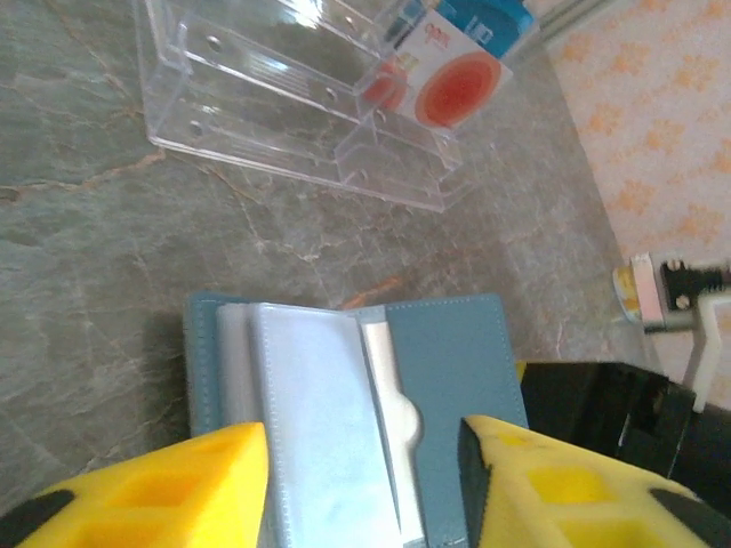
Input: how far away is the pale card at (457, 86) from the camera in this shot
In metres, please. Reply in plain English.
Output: The depth of the pale card at (457, 86) is 0.255 metres.
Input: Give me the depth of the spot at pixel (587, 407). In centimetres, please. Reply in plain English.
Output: The range from the camera to the spot at pixel (587, 407) is 21.4 centimetres.
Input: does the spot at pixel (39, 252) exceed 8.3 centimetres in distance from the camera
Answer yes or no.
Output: yes
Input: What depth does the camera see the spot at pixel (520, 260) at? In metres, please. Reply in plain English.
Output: Measured from the camera, the spot at pixel (520, 260) is 0.379 metres away.
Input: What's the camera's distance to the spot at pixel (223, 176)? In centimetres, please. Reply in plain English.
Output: Measured from the camera, the spot at pixel (223, 176) is 18.8 centimetres away.
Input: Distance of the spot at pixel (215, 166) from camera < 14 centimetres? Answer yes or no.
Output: no
